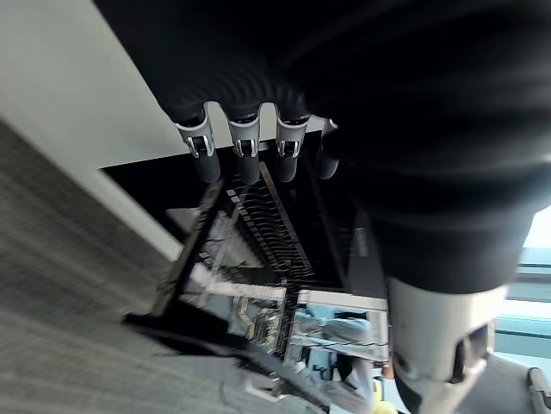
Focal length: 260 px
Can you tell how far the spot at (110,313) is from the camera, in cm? around 71.4 centimetres
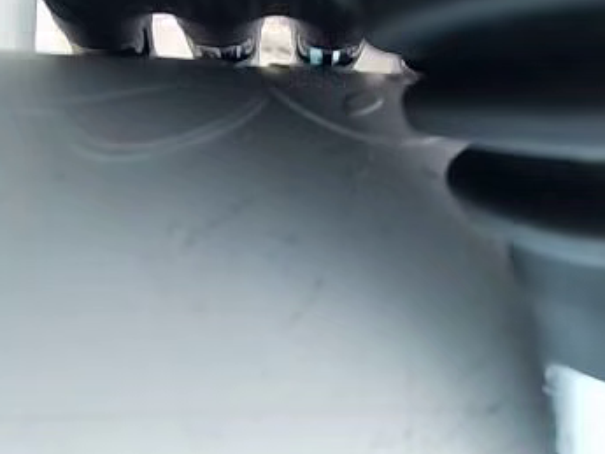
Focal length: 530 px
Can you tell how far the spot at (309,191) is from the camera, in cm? around 8.4 centimetres
